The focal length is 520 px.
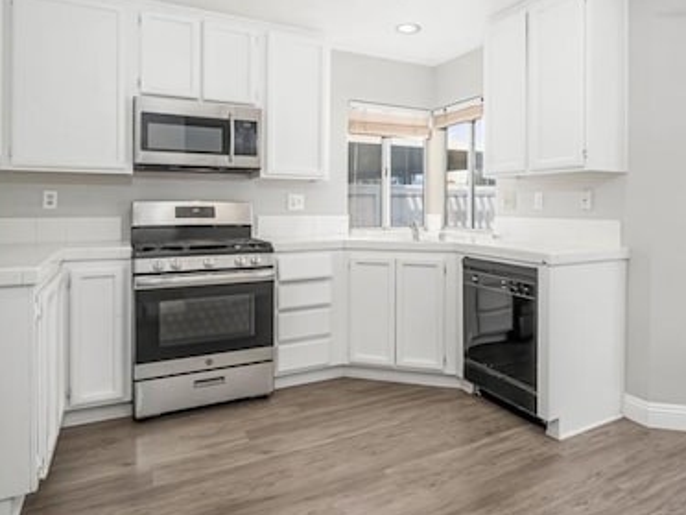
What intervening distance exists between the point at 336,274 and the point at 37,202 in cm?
182

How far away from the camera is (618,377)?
2776mm

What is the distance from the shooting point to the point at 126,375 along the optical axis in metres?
2.99

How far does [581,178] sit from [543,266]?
0.81 meters

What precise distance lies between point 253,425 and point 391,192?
2.29 meters

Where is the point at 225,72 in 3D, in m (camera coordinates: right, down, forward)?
(-0.73, -1.18, 3.28)

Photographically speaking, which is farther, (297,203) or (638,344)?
(297,203)

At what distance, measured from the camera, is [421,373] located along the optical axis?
11.1 feet

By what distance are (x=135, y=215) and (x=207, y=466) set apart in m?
1.60

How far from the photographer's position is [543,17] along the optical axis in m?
2.75

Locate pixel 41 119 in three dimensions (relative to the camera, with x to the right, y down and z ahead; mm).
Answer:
(-1621, -768, 2938)

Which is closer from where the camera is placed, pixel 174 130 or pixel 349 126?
pixel 174 130

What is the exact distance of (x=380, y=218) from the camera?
14.5ft

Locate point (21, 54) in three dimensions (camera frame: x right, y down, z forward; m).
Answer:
(-1.70, -1.10, 2.86)

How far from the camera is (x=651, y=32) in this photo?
2517mm

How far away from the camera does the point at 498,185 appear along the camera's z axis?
12.2 feet

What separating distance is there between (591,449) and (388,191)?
2.59 meters

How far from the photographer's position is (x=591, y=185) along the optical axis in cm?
291

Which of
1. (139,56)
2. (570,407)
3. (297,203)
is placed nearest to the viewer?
(570,407)

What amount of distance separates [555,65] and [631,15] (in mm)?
483

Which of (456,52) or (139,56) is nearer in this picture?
(139,56)

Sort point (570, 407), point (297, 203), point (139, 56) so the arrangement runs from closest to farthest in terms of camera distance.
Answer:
point (570, 407) → point (139, 56) → point (297, 203)

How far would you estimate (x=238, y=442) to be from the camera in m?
2.68
